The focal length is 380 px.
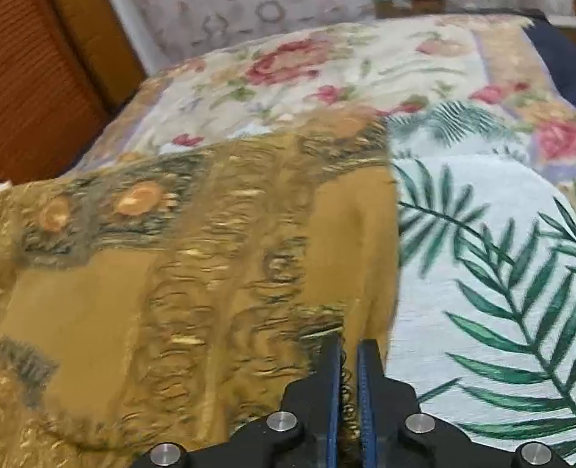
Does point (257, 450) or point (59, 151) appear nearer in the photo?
point (257, 450)

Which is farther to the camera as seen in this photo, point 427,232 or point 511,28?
point 511,28

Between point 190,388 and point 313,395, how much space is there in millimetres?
55

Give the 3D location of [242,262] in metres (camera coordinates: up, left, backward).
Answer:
(-0.012, 0.019, -0.158)

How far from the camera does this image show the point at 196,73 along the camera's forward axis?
3.954 ft

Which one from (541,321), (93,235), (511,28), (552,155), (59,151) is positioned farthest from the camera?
(59,151)

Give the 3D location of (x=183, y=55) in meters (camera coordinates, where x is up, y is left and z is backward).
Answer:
(1.050, 0.648, -2.017)

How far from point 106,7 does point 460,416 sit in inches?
91.88

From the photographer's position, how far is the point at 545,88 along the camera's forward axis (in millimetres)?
621

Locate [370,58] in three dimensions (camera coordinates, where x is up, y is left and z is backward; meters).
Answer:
(0.471, -0.205, -0.917)

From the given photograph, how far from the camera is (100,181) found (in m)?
0.254

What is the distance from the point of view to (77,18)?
1.466m

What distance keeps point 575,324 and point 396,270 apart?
7.4 centimetres

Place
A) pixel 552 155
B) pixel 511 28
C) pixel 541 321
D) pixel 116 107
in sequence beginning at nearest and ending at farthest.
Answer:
pixel 541 321 < pixel 552 155 < pixel 511 28 < pixel 116 107

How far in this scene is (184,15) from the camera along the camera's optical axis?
5.957 ft

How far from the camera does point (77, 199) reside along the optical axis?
0.827ft

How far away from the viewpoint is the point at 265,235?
16.5 centimetres

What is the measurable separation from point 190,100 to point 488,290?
110.4 centimetres

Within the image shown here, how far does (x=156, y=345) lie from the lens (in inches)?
5.59

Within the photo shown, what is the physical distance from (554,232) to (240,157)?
0.541 ft

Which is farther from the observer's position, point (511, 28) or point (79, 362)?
point (511, 28)

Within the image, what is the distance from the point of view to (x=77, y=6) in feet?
4.769

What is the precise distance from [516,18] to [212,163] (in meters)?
1.234
